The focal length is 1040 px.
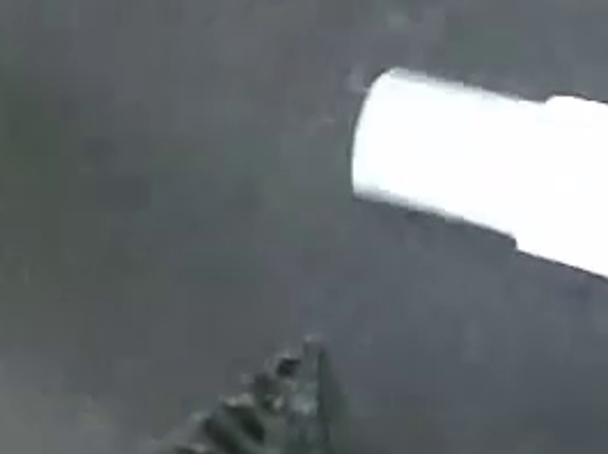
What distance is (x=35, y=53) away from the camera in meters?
0.164

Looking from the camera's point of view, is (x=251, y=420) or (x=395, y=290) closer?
(x=251, y=420)

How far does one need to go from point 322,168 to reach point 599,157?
43 millimetres

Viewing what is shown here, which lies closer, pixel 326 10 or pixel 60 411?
pixel 326 10

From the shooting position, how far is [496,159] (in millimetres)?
150

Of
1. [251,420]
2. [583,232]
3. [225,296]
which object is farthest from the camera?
[225,296]

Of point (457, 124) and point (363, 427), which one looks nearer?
point (457, 124)

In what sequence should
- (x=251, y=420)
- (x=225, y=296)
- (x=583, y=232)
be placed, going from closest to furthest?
(x=251, y=420) < (x=583, y=232) < (x=225, y=296)

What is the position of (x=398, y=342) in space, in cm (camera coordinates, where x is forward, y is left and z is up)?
(17.4, -1.6, -1.9)

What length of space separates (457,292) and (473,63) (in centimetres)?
3.8

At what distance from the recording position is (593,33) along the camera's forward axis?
0.472ft

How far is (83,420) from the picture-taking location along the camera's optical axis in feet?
0.639

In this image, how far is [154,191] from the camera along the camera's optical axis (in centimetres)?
17.1

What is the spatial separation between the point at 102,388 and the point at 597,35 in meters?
0.106

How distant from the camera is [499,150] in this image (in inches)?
5.88

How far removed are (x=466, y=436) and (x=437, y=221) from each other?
0.137 ft

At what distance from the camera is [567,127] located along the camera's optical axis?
14.6 centimetres

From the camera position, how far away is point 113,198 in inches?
6.80

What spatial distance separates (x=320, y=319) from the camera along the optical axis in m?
0.174

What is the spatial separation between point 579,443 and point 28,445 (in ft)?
0.330

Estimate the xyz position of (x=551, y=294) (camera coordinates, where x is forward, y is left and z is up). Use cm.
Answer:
(16.3, -4.0, -1.1)

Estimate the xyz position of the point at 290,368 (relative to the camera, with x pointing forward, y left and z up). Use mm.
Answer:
(124, 2, -17)
